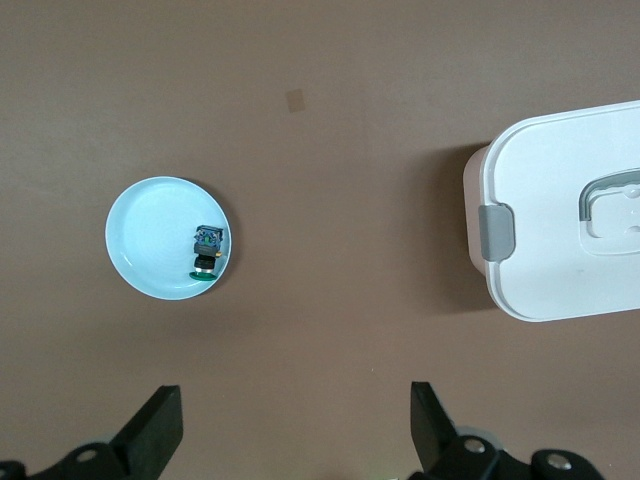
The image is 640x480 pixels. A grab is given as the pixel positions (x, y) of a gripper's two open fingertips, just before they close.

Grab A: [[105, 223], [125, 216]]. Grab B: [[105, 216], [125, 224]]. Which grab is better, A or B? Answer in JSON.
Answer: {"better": "B", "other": "off_balance"}

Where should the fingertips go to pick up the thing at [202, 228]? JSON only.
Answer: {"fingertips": [[185, 244], [241, 264]]}

